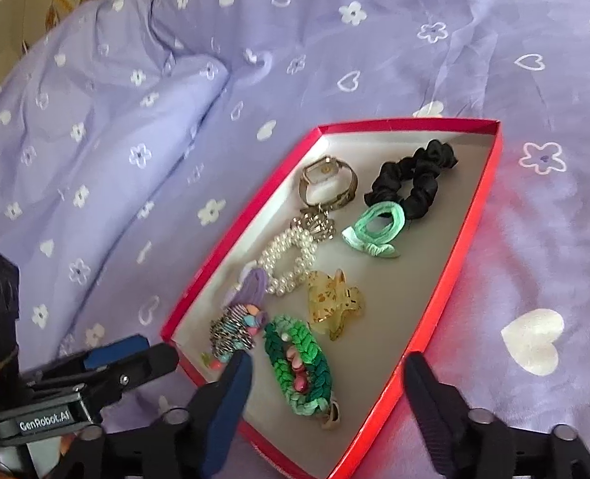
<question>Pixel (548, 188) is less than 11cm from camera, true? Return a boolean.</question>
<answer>false</answer>
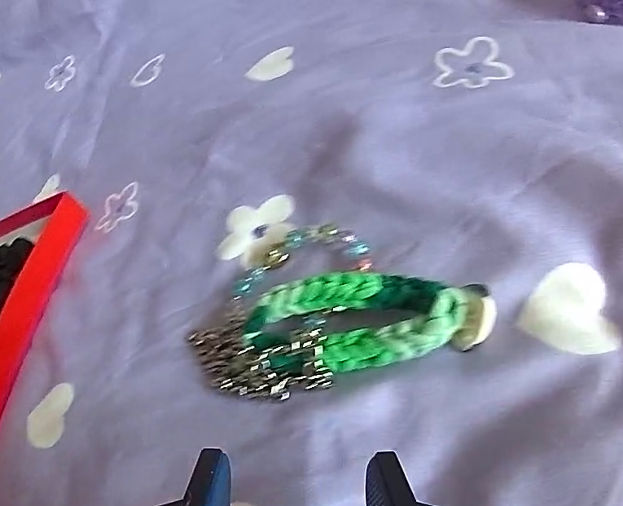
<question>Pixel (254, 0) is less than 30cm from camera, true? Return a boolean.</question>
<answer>false</answer>
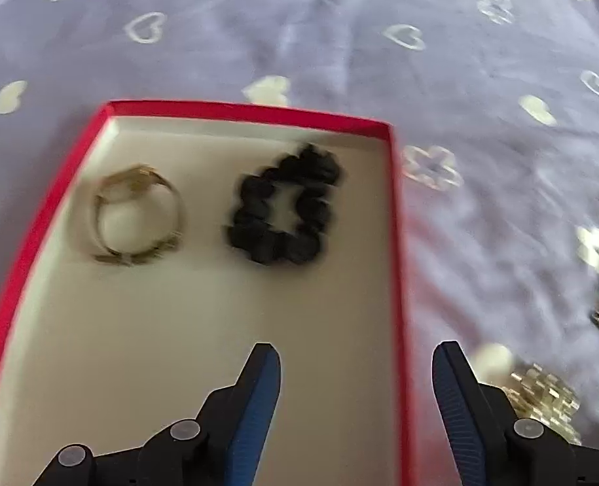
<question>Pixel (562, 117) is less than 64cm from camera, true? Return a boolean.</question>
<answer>true</answer>
